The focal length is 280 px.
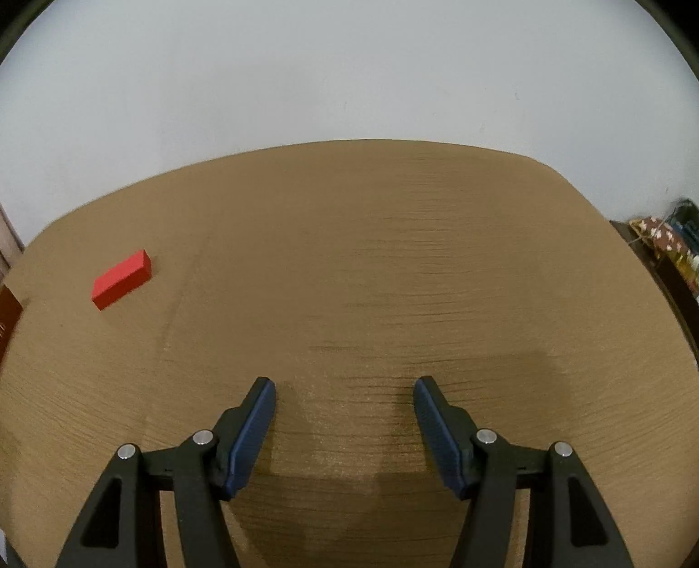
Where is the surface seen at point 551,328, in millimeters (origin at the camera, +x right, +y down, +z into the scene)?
(124, 25, 136)

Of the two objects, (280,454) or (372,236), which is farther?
(372,236)

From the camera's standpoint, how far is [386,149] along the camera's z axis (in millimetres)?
310

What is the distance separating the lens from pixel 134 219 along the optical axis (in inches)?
10.26

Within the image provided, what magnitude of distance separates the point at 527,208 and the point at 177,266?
316 millimetres

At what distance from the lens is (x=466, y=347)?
0.133 meters

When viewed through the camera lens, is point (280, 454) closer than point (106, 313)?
Yes

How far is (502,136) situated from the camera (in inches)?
12.19

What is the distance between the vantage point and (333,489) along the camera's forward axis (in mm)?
90

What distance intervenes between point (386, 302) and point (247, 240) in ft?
0.381

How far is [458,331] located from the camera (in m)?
0.139

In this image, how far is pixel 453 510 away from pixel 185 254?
241 millimetres

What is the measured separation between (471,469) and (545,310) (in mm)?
132

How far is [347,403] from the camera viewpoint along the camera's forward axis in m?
0.116

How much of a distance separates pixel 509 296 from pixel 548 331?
3.4cm

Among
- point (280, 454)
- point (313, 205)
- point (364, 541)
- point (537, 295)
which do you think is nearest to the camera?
point (364, 541)

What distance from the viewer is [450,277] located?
16.5 centimetres

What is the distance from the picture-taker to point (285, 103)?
31.7 cm

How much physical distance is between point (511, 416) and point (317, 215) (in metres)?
0.189

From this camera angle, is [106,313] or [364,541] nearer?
[364,541]

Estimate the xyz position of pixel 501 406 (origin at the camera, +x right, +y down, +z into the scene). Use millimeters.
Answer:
(73, 57, 109)

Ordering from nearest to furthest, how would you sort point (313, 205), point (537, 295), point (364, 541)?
point (364, 541) → point (537, 295) → point (313, 205)

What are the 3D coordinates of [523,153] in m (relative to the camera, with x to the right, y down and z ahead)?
(0.254, -0.199, 0.318)
